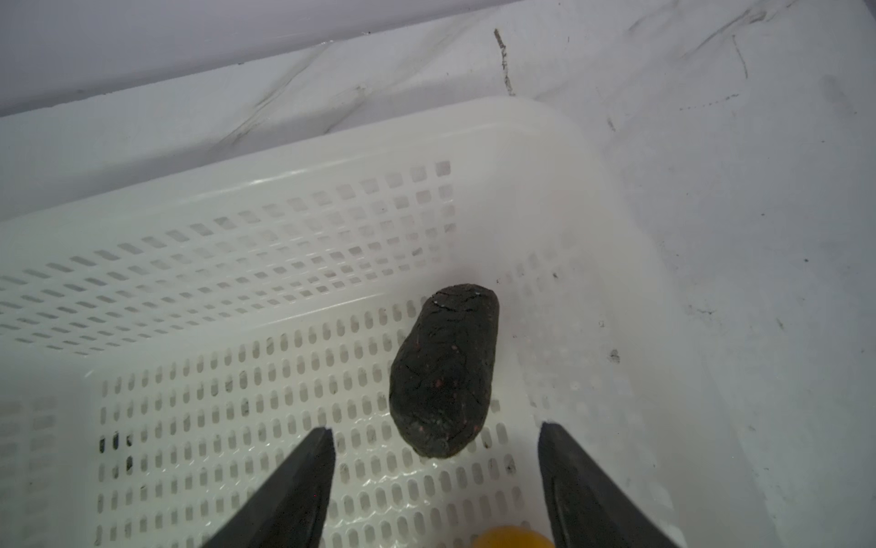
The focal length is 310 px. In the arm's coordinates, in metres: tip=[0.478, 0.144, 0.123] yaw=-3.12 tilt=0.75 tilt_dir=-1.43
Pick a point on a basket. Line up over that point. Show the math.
Basket: pixel (332, 147)
Going straight down, the gripper lands at: (440, 417)
Offset right in the image ~ -0.036 m
Offset up in the image ~ 0.096 m
Image right, in the arm's axes = (cos(yaw), sin(yaw)) = (cos(-3.12), sin(-3.12)) = (-1.000, -0.022)
Image up, in the arm's axes = (-sin(yaw), cos(yaw)) = (0.022, -1.000)
Move = offset right * image right + offset up * image up = -0.036 * (-1.000, -0.022) + 0.096 * (0.022, -1.000) = (0.038, -0.095) m
New position = tip + move = (0.478, 0.144) + (0.038, -0.095) = (0.516, 0.049) m
Distance to move = sqrt(0.038**2 + (-0.095)**2) = 0.102 m
Lined up before the move (within 0.02 m)? 0.102 >= 0.02, so no
